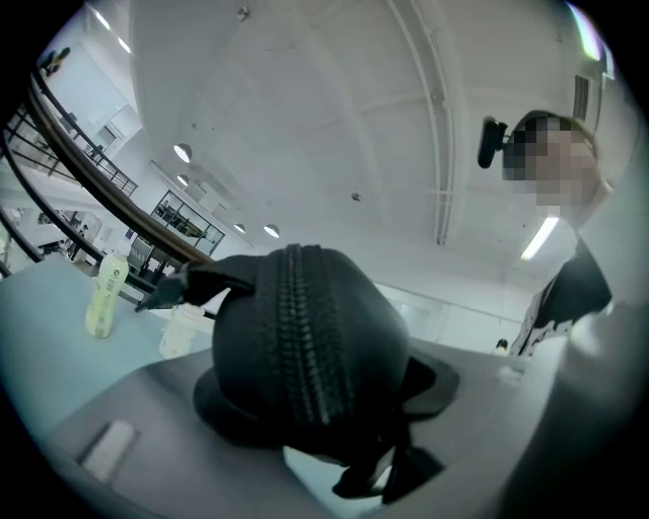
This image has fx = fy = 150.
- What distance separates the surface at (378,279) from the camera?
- Approximately 3.50 m
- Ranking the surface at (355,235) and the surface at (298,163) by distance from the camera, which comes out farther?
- The surface at (355,235)
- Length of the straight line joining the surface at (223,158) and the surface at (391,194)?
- Approximately 5.07 m
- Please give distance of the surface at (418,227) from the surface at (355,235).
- Approximately 1.71 m
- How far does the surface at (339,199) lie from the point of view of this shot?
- Approximately 3.83 m
